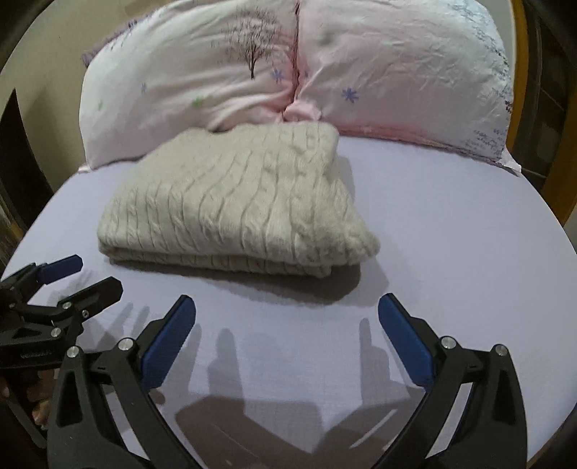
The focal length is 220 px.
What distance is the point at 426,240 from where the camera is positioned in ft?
0.55

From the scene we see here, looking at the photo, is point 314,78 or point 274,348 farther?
point 314,78

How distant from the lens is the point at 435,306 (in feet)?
0.41

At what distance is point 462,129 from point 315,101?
0.858 ft

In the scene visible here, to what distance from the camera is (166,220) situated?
0.13 metres

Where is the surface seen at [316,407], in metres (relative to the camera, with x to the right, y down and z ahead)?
(0.015, 0.093, 0.093)

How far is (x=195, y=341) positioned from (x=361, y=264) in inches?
5.01

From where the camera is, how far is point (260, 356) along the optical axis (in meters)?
0.12

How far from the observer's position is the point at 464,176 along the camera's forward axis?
24.1 centimetres

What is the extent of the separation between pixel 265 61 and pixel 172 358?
15.31 inches

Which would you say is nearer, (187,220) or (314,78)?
(187,220)

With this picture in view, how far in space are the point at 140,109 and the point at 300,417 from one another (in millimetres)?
463

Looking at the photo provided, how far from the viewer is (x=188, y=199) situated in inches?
4.97

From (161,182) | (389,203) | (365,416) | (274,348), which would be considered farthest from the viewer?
(389,203)

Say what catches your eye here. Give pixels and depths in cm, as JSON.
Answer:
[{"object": "sheet", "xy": [451, 253], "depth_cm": 15.3}]

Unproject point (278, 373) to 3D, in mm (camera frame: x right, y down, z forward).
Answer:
(-5, 78, 109)

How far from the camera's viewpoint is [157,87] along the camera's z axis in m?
0.26

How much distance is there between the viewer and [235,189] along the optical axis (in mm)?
132
